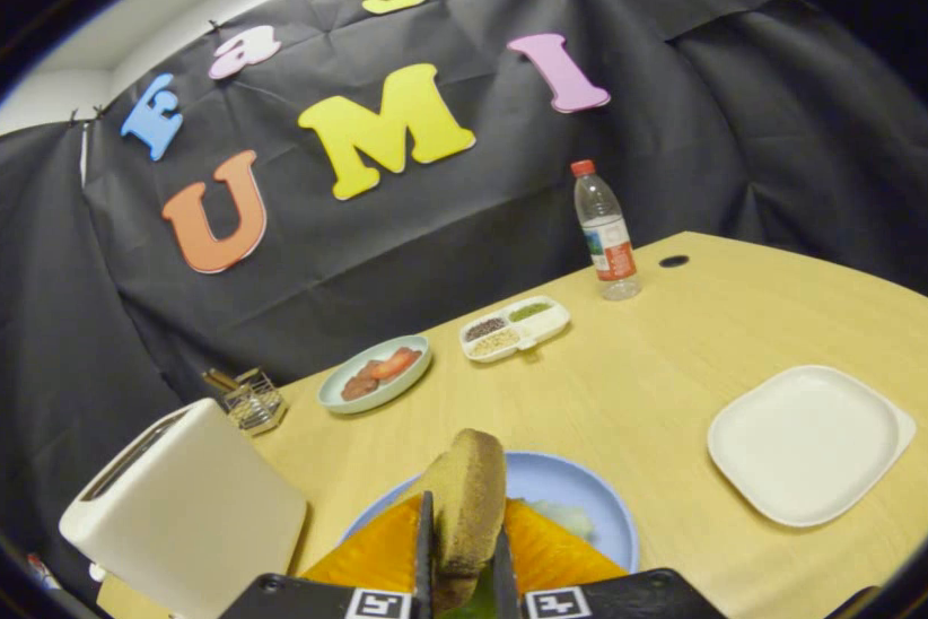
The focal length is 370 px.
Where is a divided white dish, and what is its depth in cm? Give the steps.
Pixel: (517, 328)
Endpoints: (464, 352), (564, 307)
Apparent size = √((564 − 464)² + (352 − 307)²) = 110 px
Actual size ≈ 17.3 cm
Distance from the camera = focal length × actual size / apparent size = 370 × 17.3 / 110 = 58.2 cm
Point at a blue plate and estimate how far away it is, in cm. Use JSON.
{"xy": [576, 485], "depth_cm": 21.4}
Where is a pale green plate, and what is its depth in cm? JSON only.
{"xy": [375, 373], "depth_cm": 57.6}
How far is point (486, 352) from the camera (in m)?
0.510
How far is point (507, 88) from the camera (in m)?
0.700
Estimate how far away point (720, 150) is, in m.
0.693
